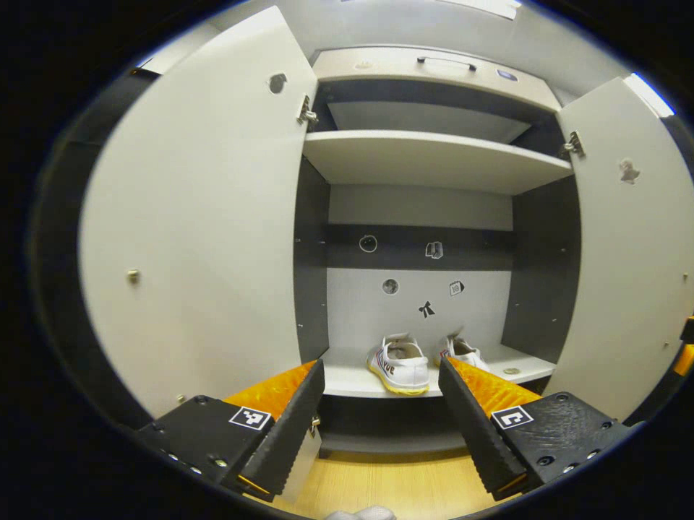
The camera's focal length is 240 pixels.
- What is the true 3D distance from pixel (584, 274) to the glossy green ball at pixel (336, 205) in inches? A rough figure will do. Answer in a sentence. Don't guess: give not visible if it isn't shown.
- not visible
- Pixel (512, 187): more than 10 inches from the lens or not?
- yes
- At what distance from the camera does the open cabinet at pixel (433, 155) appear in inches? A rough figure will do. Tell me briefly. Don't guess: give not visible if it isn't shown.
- Depth: 13 inches.
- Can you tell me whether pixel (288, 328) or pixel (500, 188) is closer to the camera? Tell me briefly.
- Should be pixel (288, 328).
